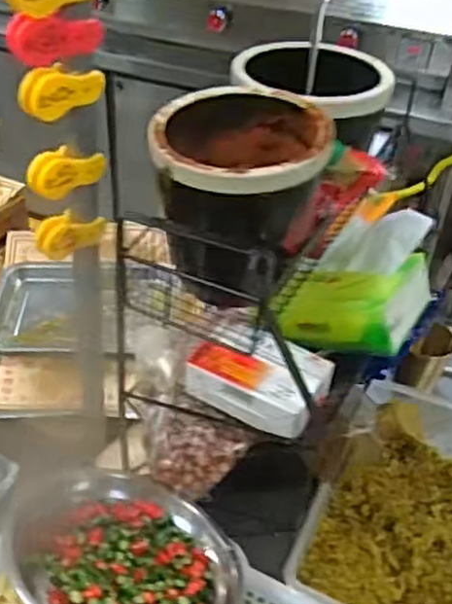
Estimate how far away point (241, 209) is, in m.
0.485
